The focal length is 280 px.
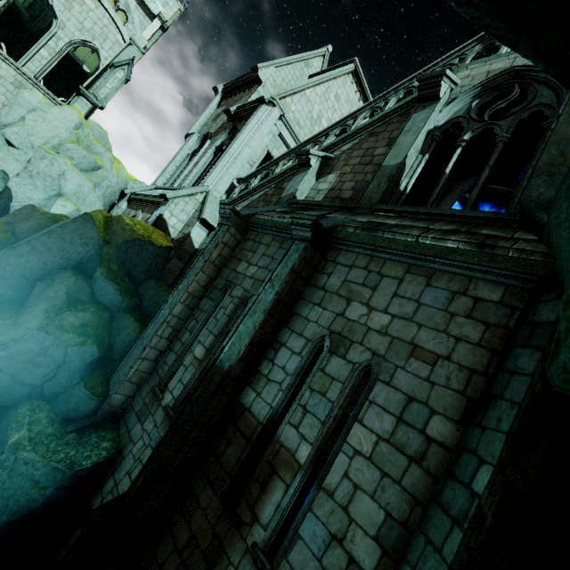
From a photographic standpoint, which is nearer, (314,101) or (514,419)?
(514,419)

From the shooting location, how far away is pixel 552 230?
354cm

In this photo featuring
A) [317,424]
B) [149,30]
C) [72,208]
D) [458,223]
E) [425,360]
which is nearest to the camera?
[425,360]

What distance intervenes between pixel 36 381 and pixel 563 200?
9.99m

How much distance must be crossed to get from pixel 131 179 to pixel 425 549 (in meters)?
19.9

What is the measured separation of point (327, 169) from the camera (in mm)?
9523

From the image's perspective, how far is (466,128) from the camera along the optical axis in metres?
7.05

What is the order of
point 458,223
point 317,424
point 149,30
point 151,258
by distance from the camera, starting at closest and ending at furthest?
point 317,424 < point 458,223 < point 151,258 < point 149,30

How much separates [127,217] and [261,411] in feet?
26.1

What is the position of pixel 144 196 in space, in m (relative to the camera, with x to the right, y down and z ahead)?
(-7.25, -4.58, 14.73)

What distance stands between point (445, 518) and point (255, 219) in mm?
7147

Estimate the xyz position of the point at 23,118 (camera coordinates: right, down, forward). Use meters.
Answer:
(-12.96, -8.23, 14.12)

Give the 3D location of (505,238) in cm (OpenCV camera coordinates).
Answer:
(332, -70, 429)

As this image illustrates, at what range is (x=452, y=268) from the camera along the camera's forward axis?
4375 millimetres

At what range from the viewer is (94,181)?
49.8ft

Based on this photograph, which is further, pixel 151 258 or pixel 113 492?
pixel 151 258

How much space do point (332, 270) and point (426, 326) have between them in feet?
7.00

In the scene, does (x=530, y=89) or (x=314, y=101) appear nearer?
(x=530, y=89)

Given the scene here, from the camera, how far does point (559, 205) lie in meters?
3.44

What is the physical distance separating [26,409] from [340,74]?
62.8ft

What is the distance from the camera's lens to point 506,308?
3.76 meters

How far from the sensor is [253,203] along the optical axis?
1120 cm

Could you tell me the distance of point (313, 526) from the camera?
3740 millimetres
